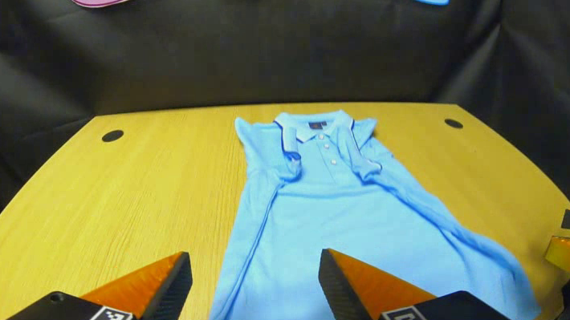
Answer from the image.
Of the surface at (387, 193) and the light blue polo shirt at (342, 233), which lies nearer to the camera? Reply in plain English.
In the comparison between the surface at (387, 193) and the light blue polo shirt at (342, 233), the closer to the camera is the light blue polo shirt at (342, 233).

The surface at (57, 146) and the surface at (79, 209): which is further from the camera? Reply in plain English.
Looking at the surface at (57, 146) and the surface at (79, 209), the one further back is the surface at (57, 146).

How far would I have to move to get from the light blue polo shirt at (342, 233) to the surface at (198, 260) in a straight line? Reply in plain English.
Taking depth into account, the light blue polo shirt at (342, 233) and the surface at (198, 260) are 6.4 inches apart.

